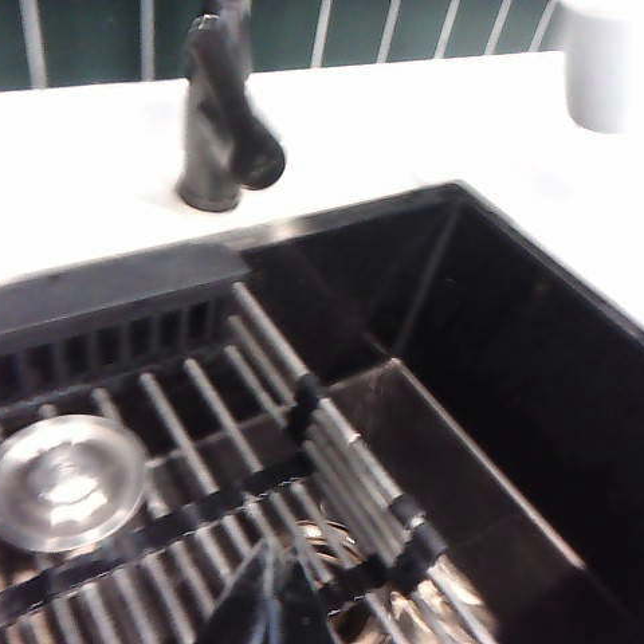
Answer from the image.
What's the distance from the claw tips to the faucet @ 222,128 in centimeters? Answer: 32.5 cm
how much the gripper must go left-right, up-down and front-back for touching the mug @ 609,61 in centimeters? Answer: 17.7 cm right / 3.7 cm up / 35.5 cm forward
Where does the round metal drain cover @ 63,480 sit, left or right, with respect to the gripper? Answer: left
how far to the slatted rack @ 235,458 from the fingertips
In centimeters, please. Answer: 31.9 cm
Along the approach axis, how far is the round metal drain cover @ 63,480 ahead of the jaws in centimeters? Answer: 18.3 cm
